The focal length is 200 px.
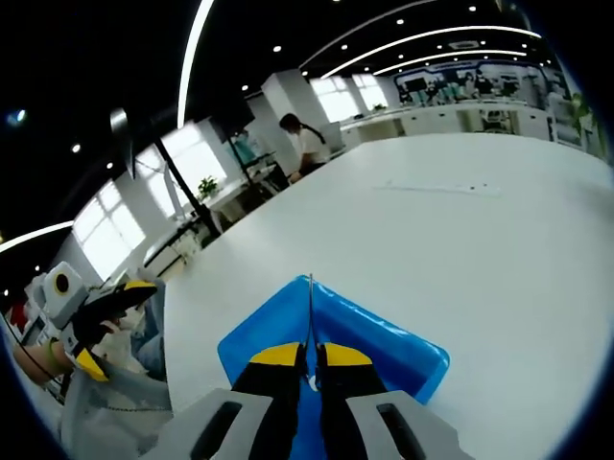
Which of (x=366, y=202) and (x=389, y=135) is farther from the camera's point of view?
(x=389, y=135)

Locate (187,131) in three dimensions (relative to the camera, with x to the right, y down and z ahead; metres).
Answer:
(-2.584, -2.406, 3.215)

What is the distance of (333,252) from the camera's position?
31.6cm

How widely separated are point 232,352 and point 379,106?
5722 mm

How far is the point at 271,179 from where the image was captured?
2.410 metres

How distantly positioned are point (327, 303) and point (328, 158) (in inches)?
83.59

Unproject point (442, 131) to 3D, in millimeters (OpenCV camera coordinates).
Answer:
(1526, -1307, 1685)

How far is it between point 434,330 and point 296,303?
0.473 ft

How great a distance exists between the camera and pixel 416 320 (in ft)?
0.544

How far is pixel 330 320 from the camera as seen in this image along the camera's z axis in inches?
7.96

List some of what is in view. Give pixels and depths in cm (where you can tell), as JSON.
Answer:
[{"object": "tweezers", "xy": [311, 307]}, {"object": "container", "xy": [385, 350], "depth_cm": 14.1}]

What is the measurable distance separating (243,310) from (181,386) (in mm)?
164

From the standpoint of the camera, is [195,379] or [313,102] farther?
[313,102]

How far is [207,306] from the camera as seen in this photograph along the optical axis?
342 mm

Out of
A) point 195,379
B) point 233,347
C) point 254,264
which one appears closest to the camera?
point 233,347

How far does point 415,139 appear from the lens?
705mm

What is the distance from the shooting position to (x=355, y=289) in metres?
0.235

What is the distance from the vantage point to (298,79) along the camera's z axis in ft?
9.942
